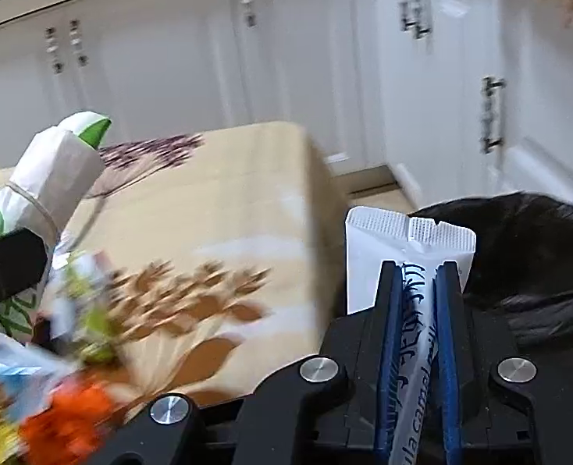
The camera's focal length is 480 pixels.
Distance of point <40, 288> from the lens (millimeters)?
=> 146 mm.
Need to know the nearer one: point <144, 292> or point <379, 156>.
=> Point <144, 292>.
Between point <555, 94> and point <535, 439>, which is further from where the shot was taken?
=> Point <555, 94>.
At what distance from the camera does point <75, 351> appear (millimeters)?
=> 246 mm.
Range to point <272, 361> (millimeters)?
=> 233 mm.
